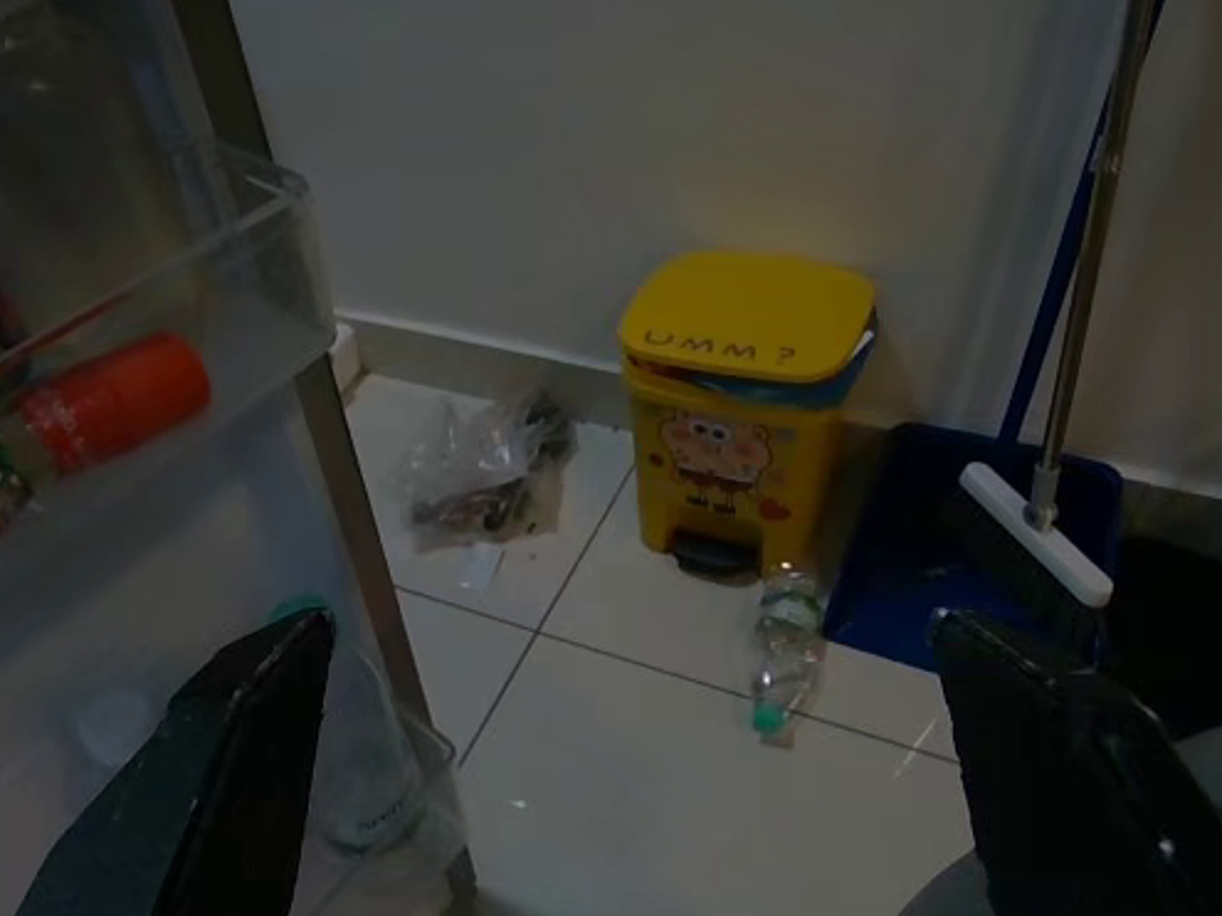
Input: the bottle at <791, 603> how wide
I need it in mm. Answer in a sentence.
Output: The bottle at <791, 603> measures 64 mm across.
Input: Estimate the distance from the camera to the bottle at <791, 603>. I need it in mm. Answer in a sentence.
Output: The z-distance from the camera to the bottle at <791, 603> is 1035 mm.
